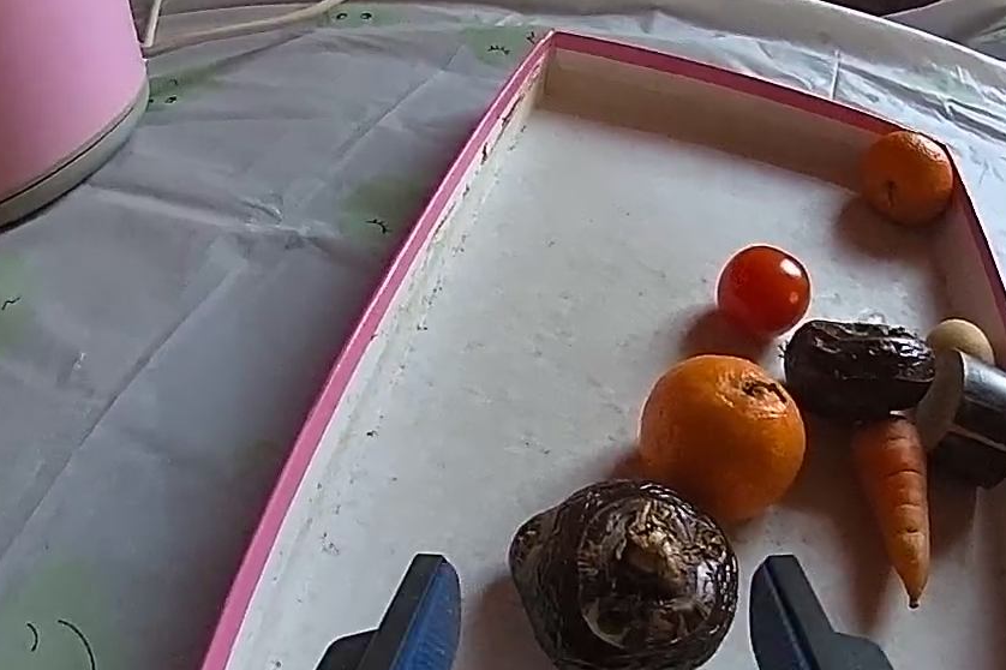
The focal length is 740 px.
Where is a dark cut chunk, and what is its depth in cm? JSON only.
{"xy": [978, 419], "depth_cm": 18.2}
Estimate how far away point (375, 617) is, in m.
0.153
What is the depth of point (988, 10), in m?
0.663
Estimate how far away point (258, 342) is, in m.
0.205
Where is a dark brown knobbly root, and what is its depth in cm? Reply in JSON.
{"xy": [628, 599], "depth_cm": 14.1}
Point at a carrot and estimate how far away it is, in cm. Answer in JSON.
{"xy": [902, 496], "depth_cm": 18.0}
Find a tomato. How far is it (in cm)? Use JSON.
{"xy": [765, 287], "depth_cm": 21.7}
